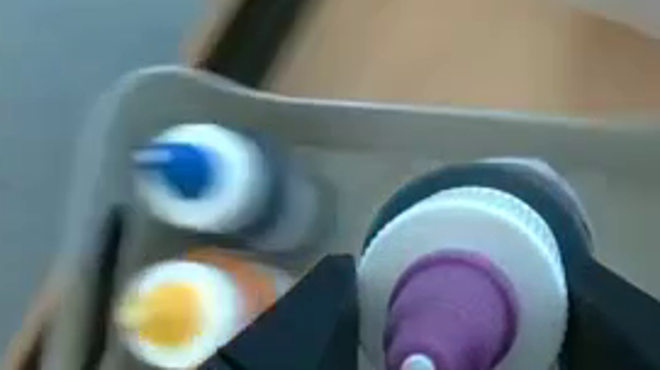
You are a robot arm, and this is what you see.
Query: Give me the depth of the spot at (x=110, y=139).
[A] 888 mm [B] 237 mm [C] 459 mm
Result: B
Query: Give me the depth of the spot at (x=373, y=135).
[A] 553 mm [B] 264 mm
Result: B
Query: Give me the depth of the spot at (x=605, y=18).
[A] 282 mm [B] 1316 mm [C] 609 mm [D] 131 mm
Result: A
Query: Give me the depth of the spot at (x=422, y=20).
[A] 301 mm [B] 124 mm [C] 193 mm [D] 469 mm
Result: A
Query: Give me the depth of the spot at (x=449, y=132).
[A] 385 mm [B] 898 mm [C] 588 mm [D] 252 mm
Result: D
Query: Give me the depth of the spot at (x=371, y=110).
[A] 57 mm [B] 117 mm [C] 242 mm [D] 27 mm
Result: C
